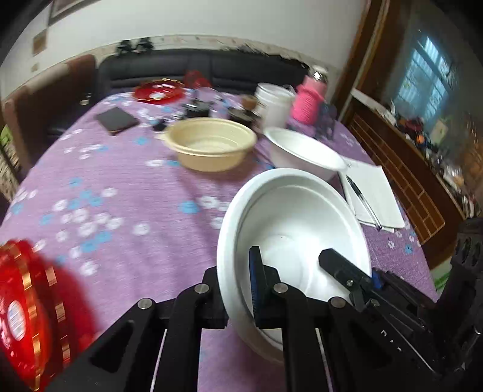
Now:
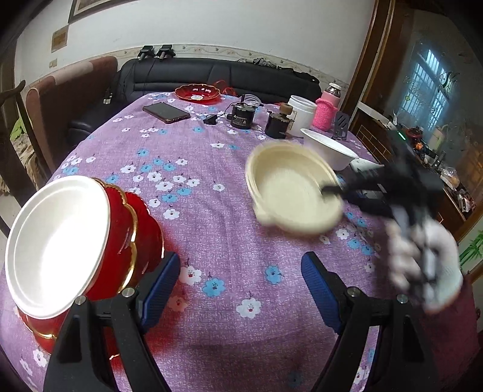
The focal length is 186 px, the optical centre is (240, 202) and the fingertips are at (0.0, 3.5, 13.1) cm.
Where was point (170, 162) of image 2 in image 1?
[98, 193]
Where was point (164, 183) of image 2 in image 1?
[87, 225]
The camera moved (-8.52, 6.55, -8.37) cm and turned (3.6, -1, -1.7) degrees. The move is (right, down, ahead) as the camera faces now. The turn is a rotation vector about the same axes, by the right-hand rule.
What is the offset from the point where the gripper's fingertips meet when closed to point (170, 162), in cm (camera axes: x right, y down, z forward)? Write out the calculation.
Same point in image 1: (98, 193)
Lens distortion: too large to triangulate
Depth ≈ 30.4 cm
Right of the camera ≈ -12.3 cm
Down from the camera ≈ -7.1 cm
Offset = (right, down, depth) - fingertips = (-12.3, -7.1, 30.4) - (0.0, 3.5, 13.1) = (-12.3, -10.6, 17.3) cm
Is that point where the fingertips would close? no
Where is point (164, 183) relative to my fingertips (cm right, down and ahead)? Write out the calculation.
Same point in image 1: (87, 225)
Lens distortion: too large to triangulate
Depth ≈ 26.7 cm
Right of the camera ≈ -11.7 cm
Down from the camera ≈ -2.9 cm
Offset = (right, down, depth) - fingertips = (-11.7, -2.9, 26.7) - (0.0, 3.5, 13.1) = (-11.7, -6.4, 13.6) cm
Is that point where the fingertips would close? no
